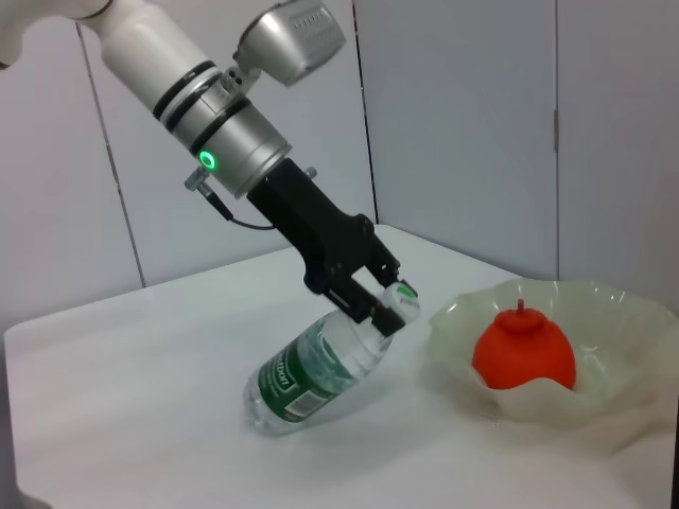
Guess how far the spot at pixel (x=373, y=168) is from the lens.
=> 107.6 centimetres
Please estimate how far the spot at pixel (x=286, y=264) lies from the spot at pixel (x=164, y=232).
=> 18.5 centimetres
So how much further back is the spot at pixel (x=286, y=264) than the spot at pixel (x=218, y=344), then?
=> 22.3 centimetres
Measure the spot at pixel (x=412, y=260) to the spot at pixel (x=218, y=344), straight line.
=> 31.7 centimetres
distance from the spot at pixel (x=646, y=123) to the spot at pixel (x=343, y=158)?
=> 52.3 centimetres
For this image, determine the depth of the spot at pixel (x=412, y=260).
=> 92.3 centimetres
Range to the spot at pixel (x=343, y=158)?
=> 105.3 centimetres
